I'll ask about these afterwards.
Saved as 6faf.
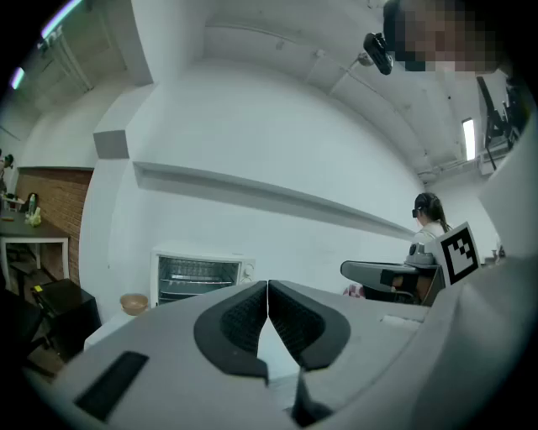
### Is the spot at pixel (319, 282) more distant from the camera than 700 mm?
Yes.

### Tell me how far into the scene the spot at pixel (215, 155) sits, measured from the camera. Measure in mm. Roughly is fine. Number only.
754

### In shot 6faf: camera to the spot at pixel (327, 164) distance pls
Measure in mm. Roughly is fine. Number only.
1010

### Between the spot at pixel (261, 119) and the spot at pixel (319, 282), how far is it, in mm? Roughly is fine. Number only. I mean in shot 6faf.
1471

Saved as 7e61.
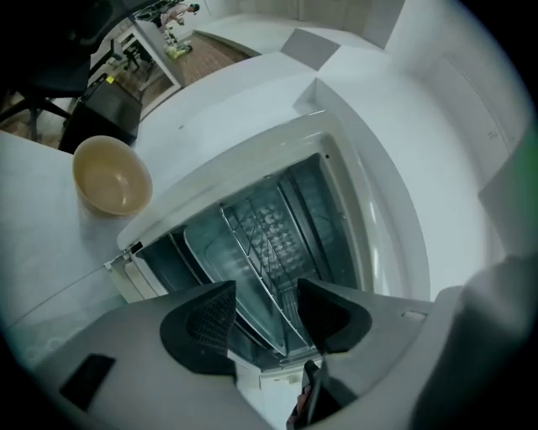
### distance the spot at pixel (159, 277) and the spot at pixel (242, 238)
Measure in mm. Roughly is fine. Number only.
237

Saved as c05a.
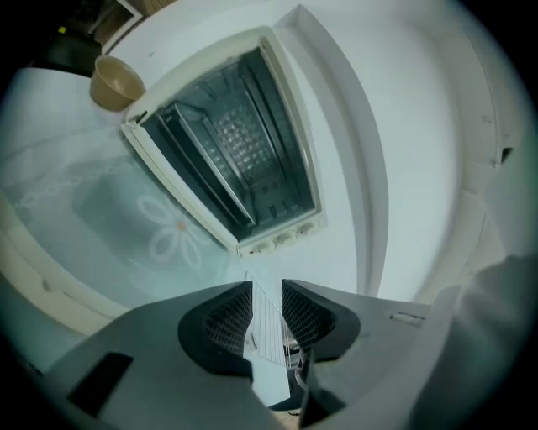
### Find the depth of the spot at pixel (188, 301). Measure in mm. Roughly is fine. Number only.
62

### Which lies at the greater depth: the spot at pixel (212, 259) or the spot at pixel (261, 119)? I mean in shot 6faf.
spot at pixel (261, 119)

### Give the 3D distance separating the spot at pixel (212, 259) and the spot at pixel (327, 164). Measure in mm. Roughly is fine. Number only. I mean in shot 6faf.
1109

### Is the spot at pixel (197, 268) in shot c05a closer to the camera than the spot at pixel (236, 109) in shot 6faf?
Yes.

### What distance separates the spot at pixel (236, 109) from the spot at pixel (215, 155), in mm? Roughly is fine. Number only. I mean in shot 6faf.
473

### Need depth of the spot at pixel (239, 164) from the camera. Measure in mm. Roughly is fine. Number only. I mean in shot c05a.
427

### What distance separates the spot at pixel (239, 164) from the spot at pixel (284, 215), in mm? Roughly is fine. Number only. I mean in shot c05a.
258

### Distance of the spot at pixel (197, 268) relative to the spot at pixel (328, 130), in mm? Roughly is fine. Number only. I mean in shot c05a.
763

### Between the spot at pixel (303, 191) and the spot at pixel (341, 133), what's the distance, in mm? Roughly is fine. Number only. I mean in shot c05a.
539

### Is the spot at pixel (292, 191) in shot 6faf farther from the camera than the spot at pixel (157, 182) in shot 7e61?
Yes.

